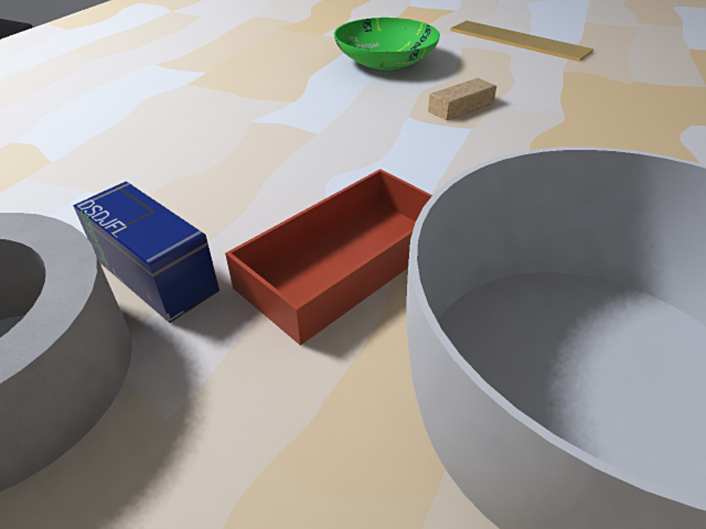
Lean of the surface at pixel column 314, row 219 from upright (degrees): 0
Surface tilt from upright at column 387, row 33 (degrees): 47
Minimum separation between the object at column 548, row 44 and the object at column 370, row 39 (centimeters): 8
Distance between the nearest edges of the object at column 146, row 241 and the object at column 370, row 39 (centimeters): 26
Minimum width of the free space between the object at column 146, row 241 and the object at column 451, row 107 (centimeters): 24
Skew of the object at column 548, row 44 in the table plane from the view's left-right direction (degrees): 40
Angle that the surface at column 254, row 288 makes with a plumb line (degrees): 0
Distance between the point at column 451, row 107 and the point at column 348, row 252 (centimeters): 18
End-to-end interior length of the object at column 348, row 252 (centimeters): 11
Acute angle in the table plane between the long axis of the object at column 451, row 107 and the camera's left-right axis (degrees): 36
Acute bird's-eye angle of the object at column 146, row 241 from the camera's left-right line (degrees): 42
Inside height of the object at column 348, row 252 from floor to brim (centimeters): 2
